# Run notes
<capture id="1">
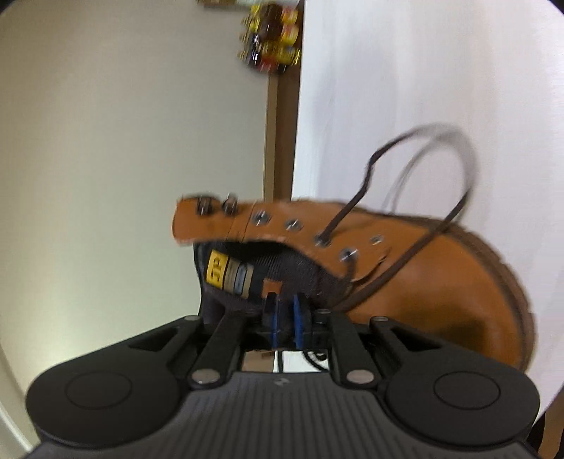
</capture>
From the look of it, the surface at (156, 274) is 150 cm from the camera.
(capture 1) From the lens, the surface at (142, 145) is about 129 cm away.
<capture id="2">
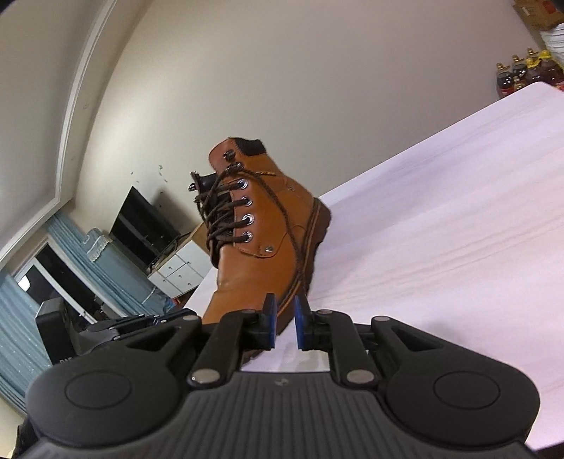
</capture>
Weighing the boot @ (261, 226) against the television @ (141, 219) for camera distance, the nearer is the boot.
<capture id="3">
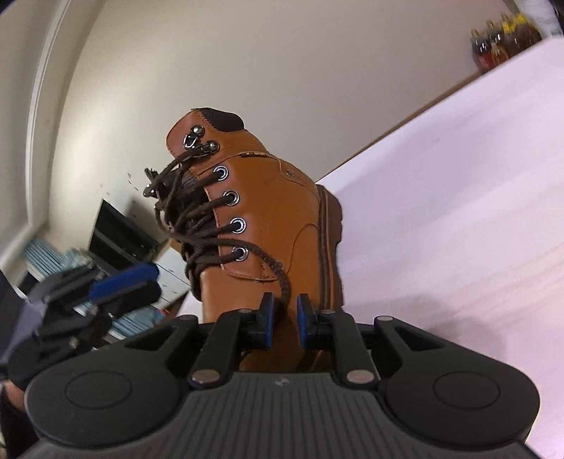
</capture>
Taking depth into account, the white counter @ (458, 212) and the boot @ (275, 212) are 13 cm apart.
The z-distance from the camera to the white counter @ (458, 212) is 15 cm.
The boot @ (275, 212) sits 18 cm from the camera.
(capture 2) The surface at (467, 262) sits 14 cm from the camera.
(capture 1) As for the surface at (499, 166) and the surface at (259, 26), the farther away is the surface at (259, 26).
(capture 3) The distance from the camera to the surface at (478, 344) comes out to 9 cm.
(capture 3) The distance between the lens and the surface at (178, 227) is 19 cm.
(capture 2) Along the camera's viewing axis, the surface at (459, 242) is 15 cm out.
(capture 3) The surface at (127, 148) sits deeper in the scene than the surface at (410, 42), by 74 cm.
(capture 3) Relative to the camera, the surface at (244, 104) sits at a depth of 146 cm.
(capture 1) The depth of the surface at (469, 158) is 14 cm.
